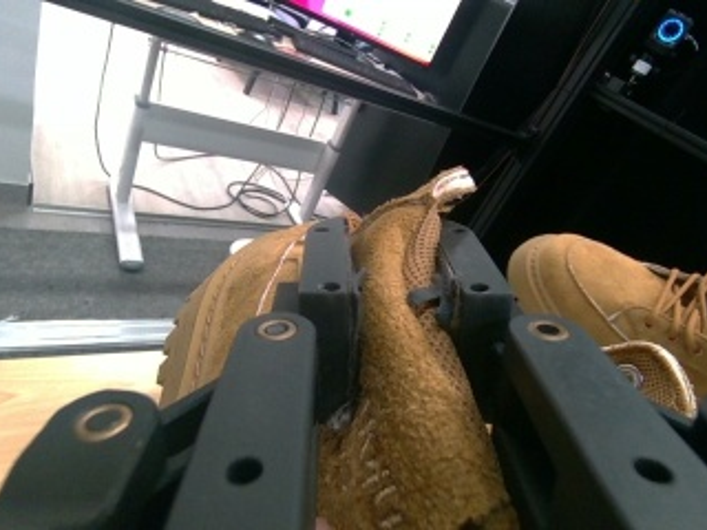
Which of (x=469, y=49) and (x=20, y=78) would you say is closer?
(x=20, y=78)

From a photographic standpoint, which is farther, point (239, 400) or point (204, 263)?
point (204, 263)

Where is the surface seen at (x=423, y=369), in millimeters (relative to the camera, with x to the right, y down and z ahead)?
(12, 18, 83)

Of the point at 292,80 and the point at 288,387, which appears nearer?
the point at 288,387

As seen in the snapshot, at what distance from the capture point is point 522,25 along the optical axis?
1.530 metres

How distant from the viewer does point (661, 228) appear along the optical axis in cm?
124.6

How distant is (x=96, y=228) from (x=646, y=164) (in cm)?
163.5

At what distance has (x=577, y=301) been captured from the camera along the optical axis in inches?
15.82

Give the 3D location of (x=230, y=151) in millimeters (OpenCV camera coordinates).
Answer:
(-451, -419, 1767)

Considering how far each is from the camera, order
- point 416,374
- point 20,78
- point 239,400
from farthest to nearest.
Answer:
point 20,78 > point 416,374 > point 239,400

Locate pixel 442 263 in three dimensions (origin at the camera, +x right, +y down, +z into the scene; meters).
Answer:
(0.018, 0.000, 0.097)

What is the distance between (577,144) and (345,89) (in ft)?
2.432

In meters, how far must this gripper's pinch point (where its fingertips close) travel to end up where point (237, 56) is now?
0.962

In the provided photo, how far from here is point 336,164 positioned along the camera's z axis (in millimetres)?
2172

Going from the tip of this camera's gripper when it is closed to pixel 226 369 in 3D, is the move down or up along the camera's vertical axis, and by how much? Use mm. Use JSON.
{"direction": "down", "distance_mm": 19}

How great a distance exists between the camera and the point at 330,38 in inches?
64.35

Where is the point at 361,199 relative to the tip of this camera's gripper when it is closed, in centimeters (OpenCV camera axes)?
(2.9, -28.1, 199.6)

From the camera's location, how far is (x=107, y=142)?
187.6 centimetres

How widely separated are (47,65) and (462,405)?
251.7 centimetres

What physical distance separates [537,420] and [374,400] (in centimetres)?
2.9

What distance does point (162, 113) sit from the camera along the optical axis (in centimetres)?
155.9

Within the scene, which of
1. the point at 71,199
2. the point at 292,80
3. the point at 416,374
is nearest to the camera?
the point at 416,374

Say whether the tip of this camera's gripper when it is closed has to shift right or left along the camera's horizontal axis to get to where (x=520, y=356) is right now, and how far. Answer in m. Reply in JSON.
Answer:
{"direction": "right", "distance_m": 0.019}

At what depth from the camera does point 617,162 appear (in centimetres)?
132.5

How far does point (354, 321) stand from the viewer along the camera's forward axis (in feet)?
0.286

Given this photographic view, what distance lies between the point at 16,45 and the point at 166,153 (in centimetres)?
90.2

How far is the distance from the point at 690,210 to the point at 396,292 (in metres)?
1.386
